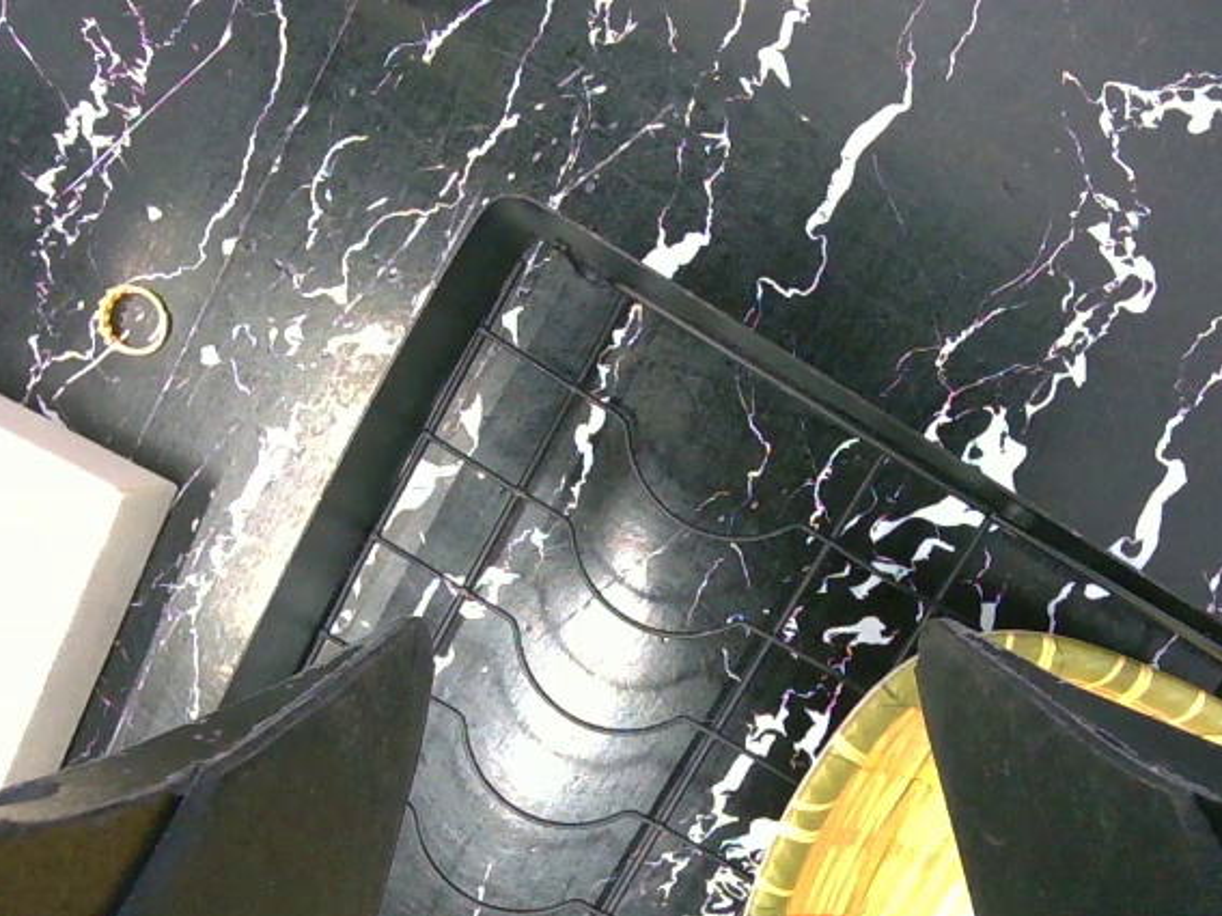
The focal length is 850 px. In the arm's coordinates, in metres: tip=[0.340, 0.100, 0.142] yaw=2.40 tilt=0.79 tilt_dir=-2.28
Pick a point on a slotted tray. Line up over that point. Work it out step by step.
Slotted tray: at (664, 548)
Going straight down, the gripper lands at: (688, 553)
Error right in the image ≈ -0.008 m
Error up in the image ≈ 0.002 m
Image right, in the arm's axes = (cos(yaw), sin(yaw)) = (cos(2.40), sin(2.40)) = (-0.737, 0.675)
Image up, in the arm's axes = (-sin(yaw), cos(yaw)) = (-0.675, -0.737)
Move = error right × image right + error up × image up = -0.008 × (-0.737, 0.675) + 0.002 × (-0.675, -0.737) = (0.005, -0.007) m
Target = tip + move = (0.340, 0.100) + (0.005, -0.007) = (0.345, 0.093) m
Length of the move = √(0.005² + (-0.007)²) = 0.009 m
Lined up to begin with (within 0.02 m)? 0.009 < 0.02, so yes
